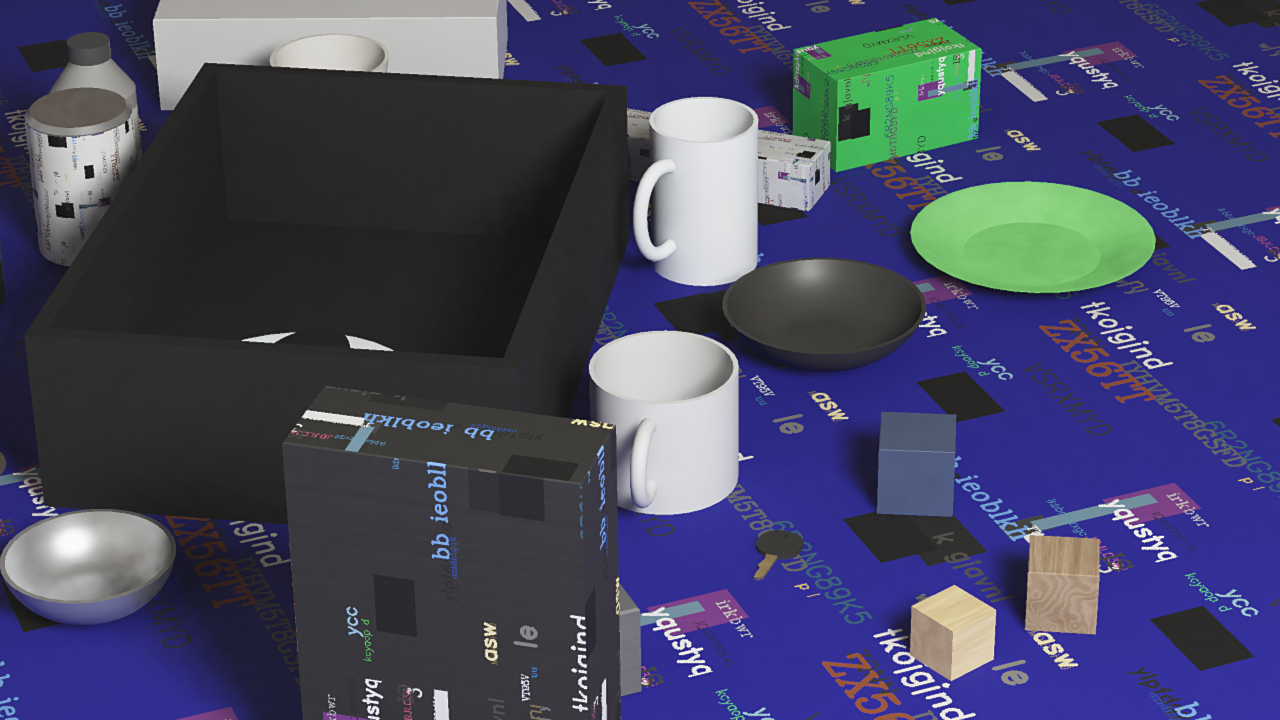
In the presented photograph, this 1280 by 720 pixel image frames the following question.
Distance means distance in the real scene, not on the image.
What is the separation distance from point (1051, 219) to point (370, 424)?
79.9 cm

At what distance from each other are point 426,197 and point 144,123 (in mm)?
299

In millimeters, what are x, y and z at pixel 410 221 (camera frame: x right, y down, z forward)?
(-163, -98, 2326)

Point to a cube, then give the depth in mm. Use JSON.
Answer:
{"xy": [916, 464], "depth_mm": 1978}

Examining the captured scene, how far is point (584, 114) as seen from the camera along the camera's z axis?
7.428 ft

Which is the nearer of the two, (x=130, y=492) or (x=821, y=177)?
(x=130, y=492)

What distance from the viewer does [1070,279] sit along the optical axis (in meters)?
2.252

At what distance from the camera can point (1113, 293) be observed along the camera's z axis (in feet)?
7.355

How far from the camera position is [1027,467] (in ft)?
6.705

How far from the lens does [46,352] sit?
6.437 ft

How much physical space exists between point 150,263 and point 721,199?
38.6 centimetres

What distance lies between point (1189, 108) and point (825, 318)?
446 mm

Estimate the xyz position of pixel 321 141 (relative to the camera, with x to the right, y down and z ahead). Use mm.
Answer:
(-224, -154, 2306)

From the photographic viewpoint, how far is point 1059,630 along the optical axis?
1883 mm

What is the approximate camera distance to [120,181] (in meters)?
2.265

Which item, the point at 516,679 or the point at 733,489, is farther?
the point at 733,489

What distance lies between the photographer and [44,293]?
2260mm

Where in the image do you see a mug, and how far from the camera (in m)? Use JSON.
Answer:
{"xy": [670, 436], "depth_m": 1.974}

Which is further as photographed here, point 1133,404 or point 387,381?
point 1133,404
